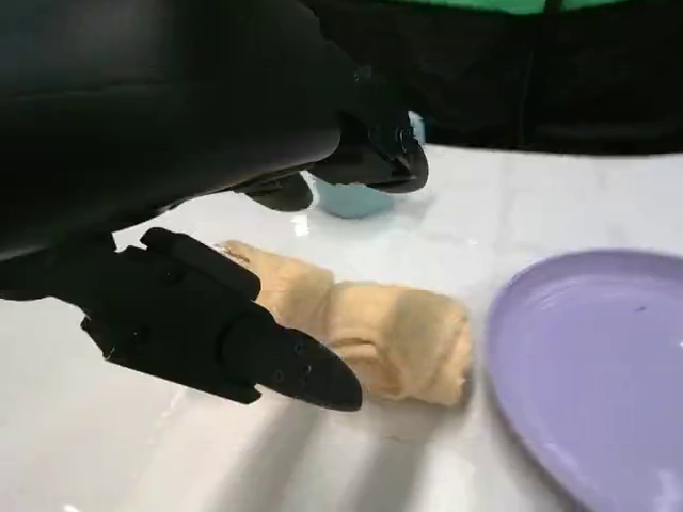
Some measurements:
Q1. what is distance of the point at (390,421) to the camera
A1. It's 9.6 inches away.

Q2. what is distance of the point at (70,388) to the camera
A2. It's 11.0 inches away.

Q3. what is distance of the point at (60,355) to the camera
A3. It's 11.9 inches away.

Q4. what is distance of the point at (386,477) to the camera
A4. It's 8.6 inches away.

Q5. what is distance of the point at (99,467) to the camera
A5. It's 9.2 inches away.

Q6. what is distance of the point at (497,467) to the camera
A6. It's 8.5 inches away.

